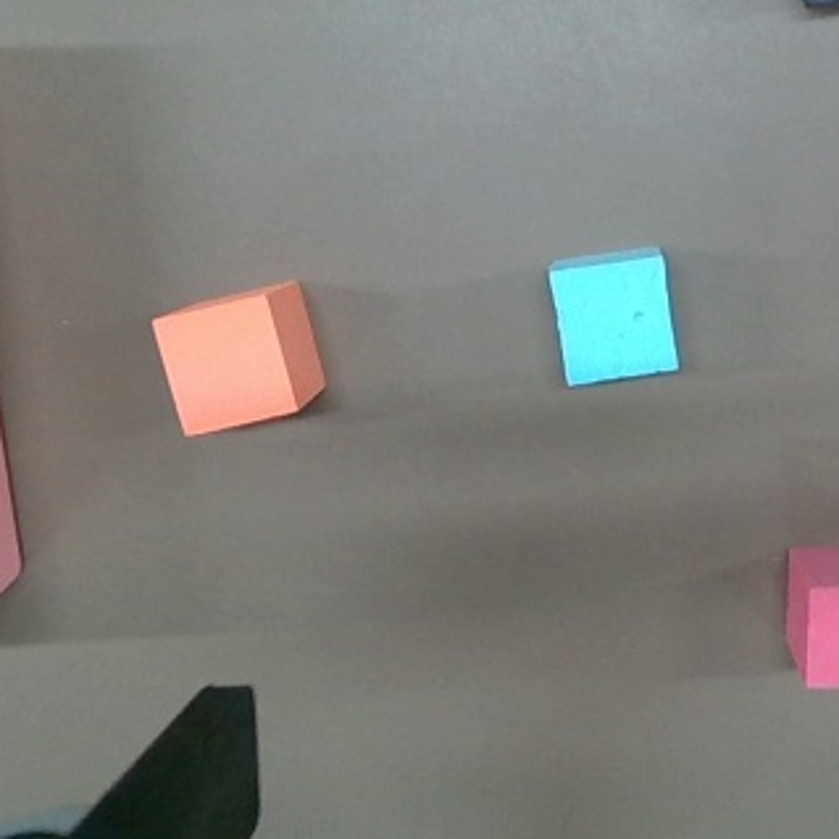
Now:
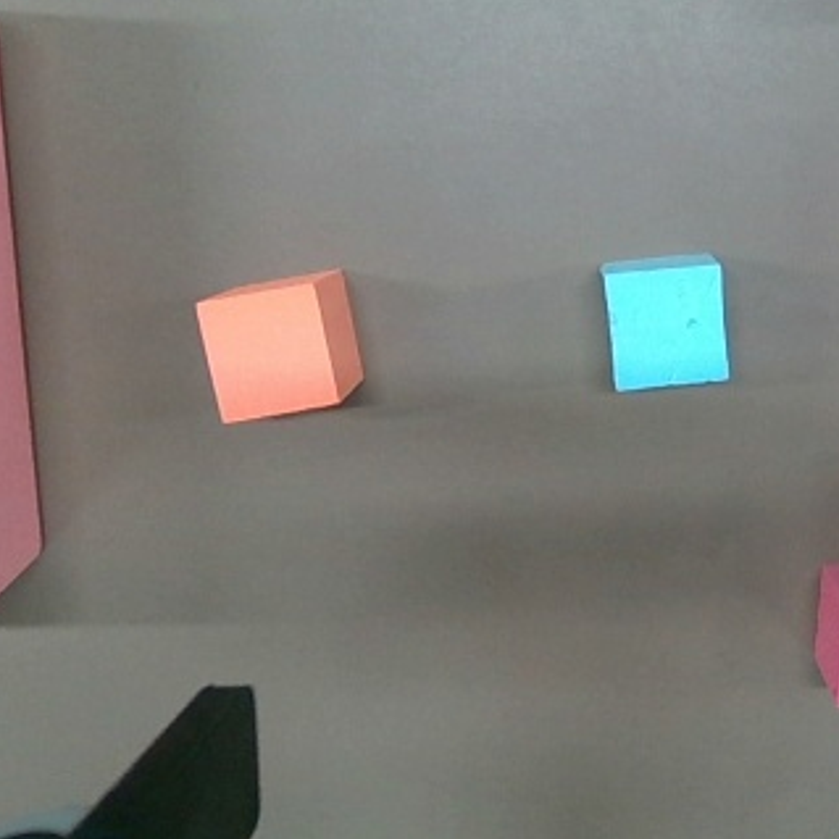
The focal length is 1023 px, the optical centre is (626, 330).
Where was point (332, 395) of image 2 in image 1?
[291, 404]
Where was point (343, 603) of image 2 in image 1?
[318, 608]
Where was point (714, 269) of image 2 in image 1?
[657, 261]
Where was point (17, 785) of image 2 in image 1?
[10, 801]
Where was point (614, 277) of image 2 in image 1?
[559, 274]
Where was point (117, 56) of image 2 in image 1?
[66, 83]
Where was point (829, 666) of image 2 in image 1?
[799, 648]
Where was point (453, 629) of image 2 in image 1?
[428, 629]
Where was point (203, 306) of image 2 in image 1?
[160, 323]
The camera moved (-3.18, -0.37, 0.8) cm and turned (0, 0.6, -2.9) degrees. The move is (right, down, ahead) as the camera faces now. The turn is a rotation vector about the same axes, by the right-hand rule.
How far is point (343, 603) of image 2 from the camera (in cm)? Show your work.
Match in image 1: (318, 608)
Lens distortion: small
Without the rotation = (318, 608) rotated by (0, -0.6, 2.9) degrees = (293, 593)
Disparity in x = 293 - 343 = -50 px
Pixels from centre = 293 - 626 = -333 px
Depth = (focal length * move right - pixels from centre * move ahead) / disparity = (1023 * (-3.18) - (-333) * 0.8) / (-50) = (-3253.14 - (-266.4)) / (-50) = -2986.74 / (-50) = 59.7 cm
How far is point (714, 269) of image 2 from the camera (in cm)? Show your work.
Match in image 1: (657, 261)
Lens distortion: small
Without the rotation = (657, 261) rotated by (0, -0.6, 2.9) degrees = (650, 262)
Disparity in x = 650 - 714 = -64 px
Pixels from centre = 650 - 626 = 24 px
Depth = (focal length * move right - pixels from centre * move ahead) / disparity = (1023 * (-3.18) - 24 * 0.8) / (-64) = (-3253.14 - 19.2) / (-64) = -3272.34 / (-64) = 51.1 cm
